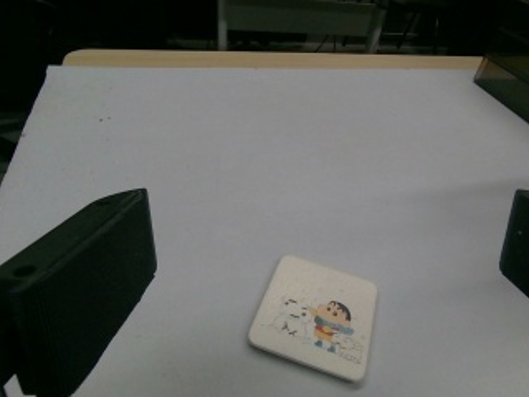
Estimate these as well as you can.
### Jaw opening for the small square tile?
The small square tile measures 0.059 meters across.

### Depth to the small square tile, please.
Relative to the camera, the small square tile sits at a depth of 0.179 meters.

